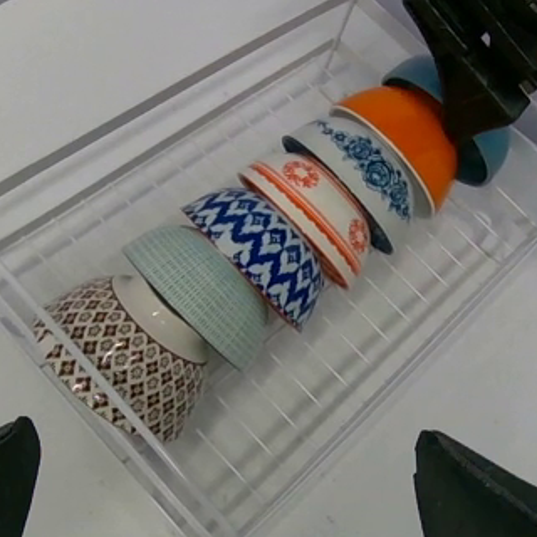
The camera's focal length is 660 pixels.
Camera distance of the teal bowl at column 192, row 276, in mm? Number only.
379
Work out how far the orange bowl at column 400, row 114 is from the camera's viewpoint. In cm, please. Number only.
46.6
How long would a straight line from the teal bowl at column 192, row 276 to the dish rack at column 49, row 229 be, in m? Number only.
0.198
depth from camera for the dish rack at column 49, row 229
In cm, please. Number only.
52.1
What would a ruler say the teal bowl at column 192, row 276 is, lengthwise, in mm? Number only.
97
